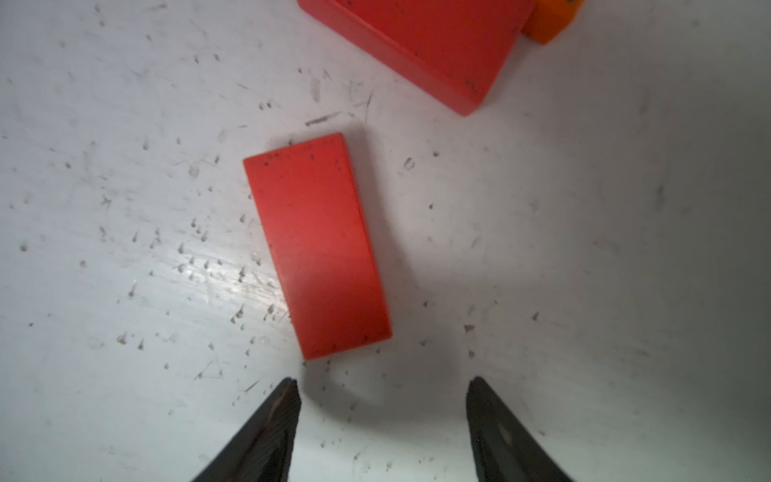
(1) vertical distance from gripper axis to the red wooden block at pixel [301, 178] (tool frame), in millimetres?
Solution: 68 millimetres up
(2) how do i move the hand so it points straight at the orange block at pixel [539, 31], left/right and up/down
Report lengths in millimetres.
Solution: 47 millimetres right / 104 millimetres up
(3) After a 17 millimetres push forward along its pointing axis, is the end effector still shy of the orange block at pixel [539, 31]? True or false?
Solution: true
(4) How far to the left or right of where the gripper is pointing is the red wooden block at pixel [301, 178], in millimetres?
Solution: 24 millimetres left
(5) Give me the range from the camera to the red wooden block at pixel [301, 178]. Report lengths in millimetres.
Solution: 78 millimetres
